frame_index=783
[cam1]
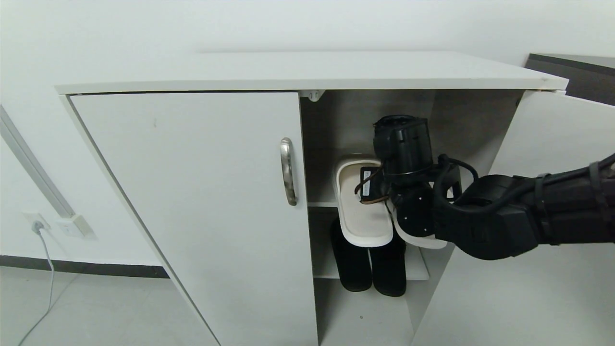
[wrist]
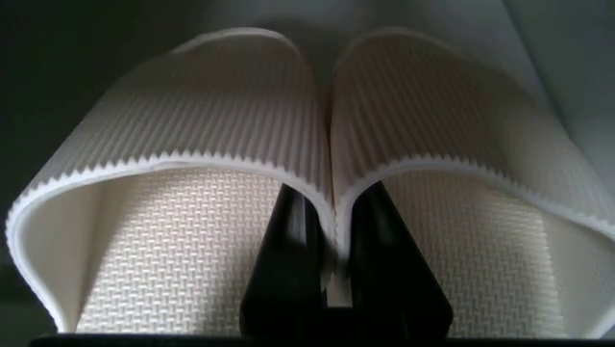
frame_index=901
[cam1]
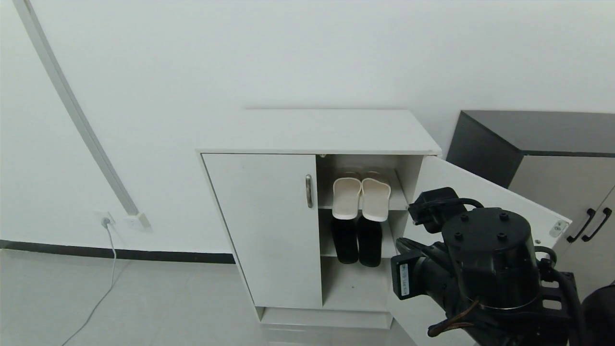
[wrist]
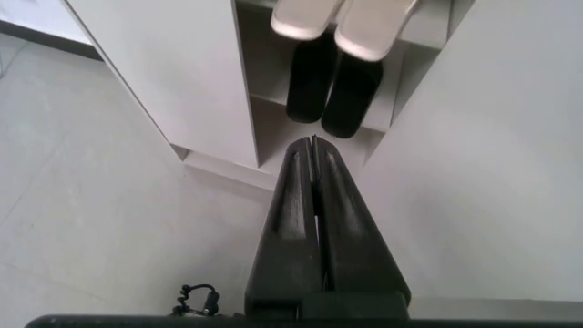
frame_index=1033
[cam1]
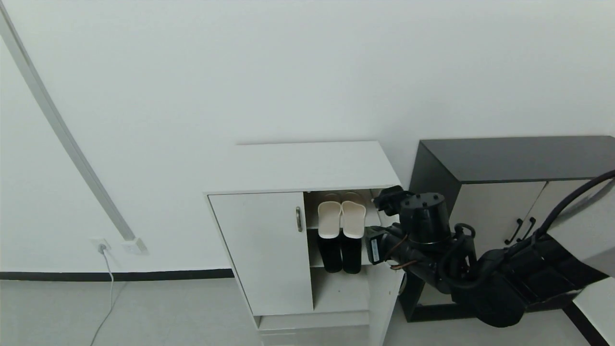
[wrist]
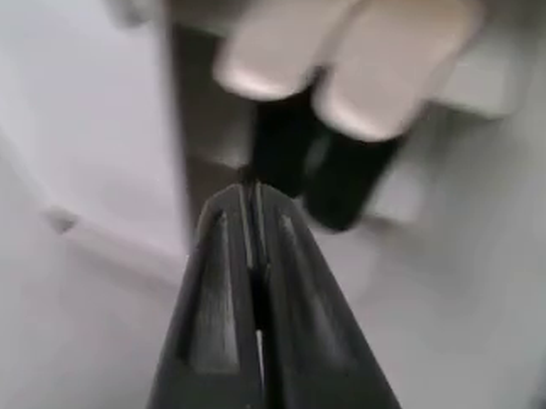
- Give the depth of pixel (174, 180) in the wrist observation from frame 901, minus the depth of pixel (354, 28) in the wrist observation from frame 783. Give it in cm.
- 72.5 cm
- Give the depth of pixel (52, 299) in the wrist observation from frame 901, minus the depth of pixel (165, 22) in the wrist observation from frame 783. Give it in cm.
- 59.9 cm
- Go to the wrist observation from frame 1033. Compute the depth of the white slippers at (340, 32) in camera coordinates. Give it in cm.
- Around 48.8 cm
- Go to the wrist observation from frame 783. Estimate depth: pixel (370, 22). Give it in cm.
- Around 26.8 cm
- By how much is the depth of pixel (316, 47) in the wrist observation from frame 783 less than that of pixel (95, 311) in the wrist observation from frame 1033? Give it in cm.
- 73.1 cm
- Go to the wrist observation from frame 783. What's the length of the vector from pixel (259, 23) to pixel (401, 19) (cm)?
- Around 12.3 cm
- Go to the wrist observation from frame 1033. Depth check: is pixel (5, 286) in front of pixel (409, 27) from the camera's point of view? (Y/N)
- N
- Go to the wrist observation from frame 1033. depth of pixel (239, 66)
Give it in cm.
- Around 47.0 cm
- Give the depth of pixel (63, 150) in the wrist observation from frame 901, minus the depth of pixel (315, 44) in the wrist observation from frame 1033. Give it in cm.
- 57.8 cm
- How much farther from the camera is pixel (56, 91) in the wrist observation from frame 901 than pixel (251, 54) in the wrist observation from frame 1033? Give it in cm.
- 66.9 cm
